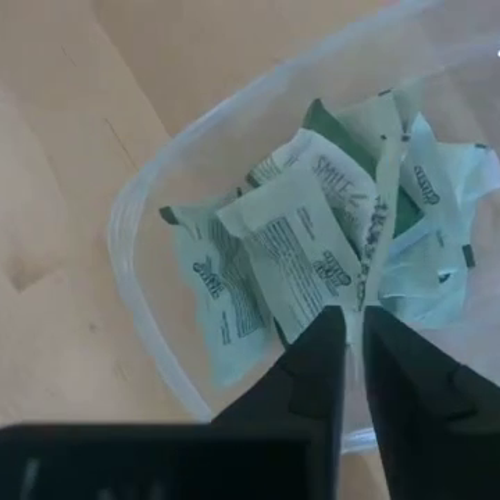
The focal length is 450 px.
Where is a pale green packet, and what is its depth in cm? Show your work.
Position in the image: (235, 320)
Edge pixels: (200, 203), (244, 374)
Apparent size = sqrt((244 - 200)**2 + (374 - 203)**2) = 177 px
Real size ~ 5.7 cm
Depth = focal length * real size / apparent size = 450 * 5.7 / 177 = 14.5 cm
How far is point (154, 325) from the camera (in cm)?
18.2
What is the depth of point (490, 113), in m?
0.14
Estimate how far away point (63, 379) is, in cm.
19.6
